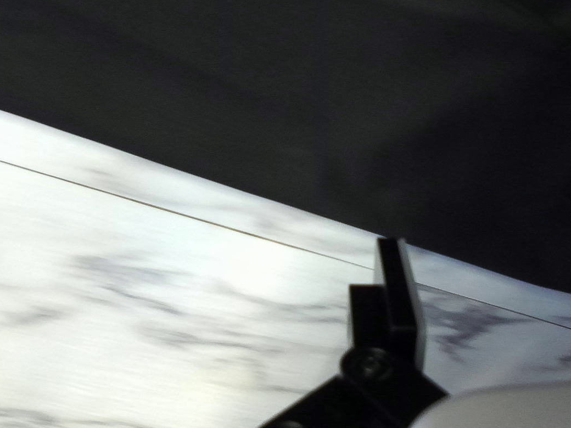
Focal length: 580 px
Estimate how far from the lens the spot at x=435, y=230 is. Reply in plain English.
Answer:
It's roughly 301 mm from the lens.
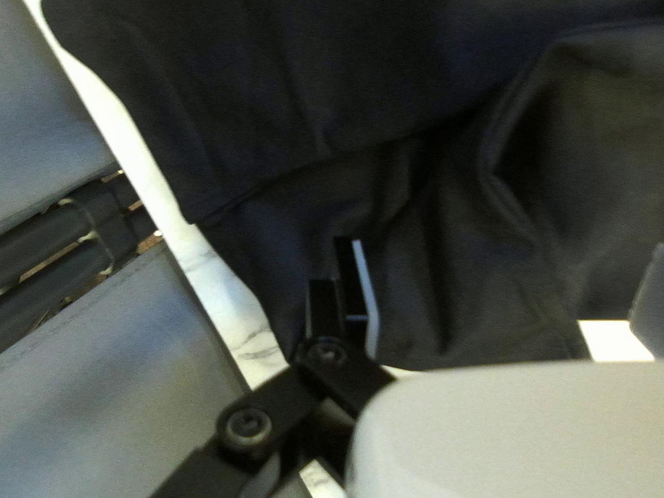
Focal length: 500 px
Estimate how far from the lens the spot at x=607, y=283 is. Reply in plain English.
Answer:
It's roughly 189 mm from the lens.
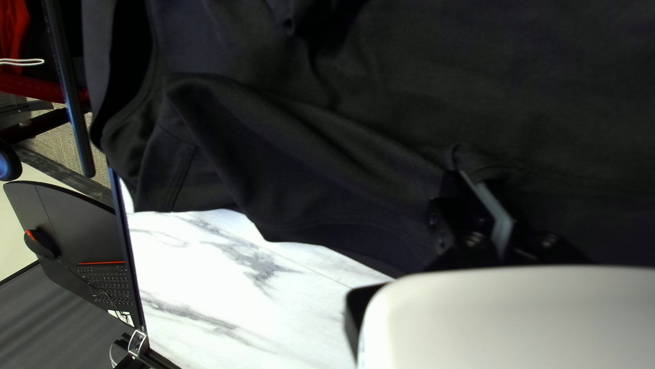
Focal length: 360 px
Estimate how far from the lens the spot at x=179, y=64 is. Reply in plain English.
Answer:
It's roughly 225 mm from the lens.
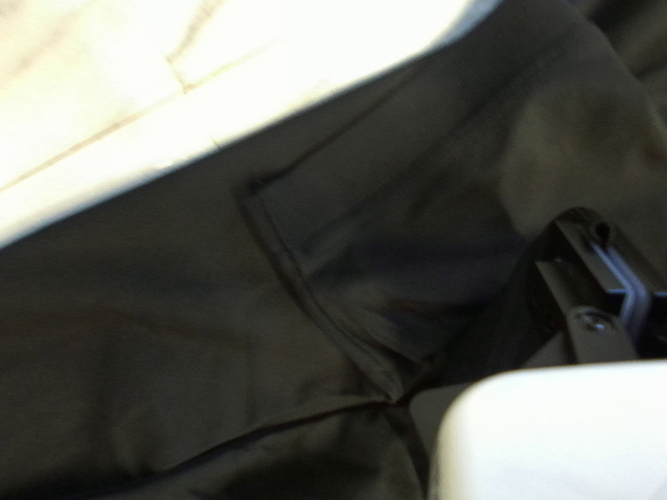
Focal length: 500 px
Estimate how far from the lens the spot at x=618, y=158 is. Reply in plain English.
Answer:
It's roughly 193 mm from the lens.
